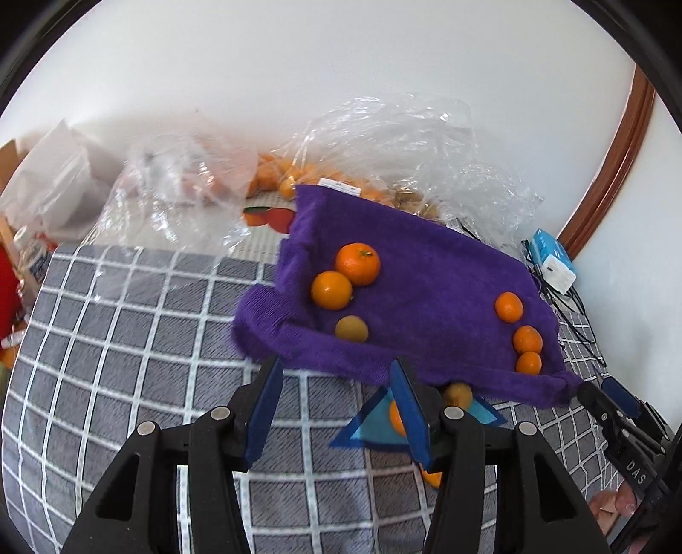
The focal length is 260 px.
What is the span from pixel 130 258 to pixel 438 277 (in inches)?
13.29

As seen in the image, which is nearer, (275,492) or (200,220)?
(275,492)

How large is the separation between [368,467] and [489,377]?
0.125m

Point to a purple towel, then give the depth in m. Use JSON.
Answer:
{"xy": [426, 273], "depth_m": 0.297}

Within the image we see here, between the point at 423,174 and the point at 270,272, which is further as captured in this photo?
the point at 423,174

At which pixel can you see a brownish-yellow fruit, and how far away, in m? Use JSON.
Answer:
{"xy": [351, 328], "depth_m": 0.198}

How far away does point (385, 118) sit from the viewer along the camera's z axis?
290mm

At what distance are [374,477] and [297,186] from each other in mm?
304

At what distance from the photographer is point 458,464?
5.3 centimetres

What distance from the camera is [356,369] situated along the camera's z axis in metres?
0.185

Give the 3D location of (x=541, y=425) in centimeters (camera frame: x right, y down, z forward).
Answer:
(23.2, 14.5, 20.0)

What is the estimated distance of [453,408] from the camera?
0.076 metres

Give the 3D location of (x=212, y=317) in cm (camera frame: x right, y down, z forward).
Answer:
(-10.0, 1.7, 19.5)

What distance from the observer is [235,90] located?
0.281 meters

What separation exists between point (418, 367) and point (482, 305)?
168 mm

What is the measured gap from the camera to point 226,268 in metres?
0.223

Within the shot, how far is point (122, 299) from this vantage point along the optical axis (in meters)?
0.175

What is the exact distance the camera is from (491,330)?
0.268 meters
